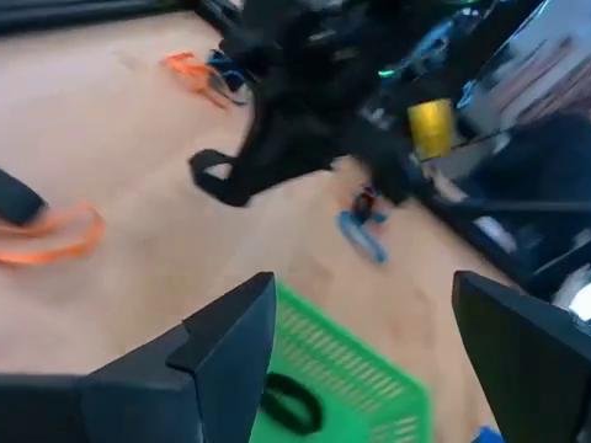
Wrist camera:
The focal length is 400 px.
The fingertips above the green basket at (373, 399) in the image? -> yes
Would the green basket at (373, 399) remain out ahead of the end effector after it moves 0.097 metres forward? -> yes
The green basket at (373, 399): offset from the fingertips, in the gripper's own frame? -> 2.5 centimetres right, 17.1 centimetres down and 14.1 centimetres forward
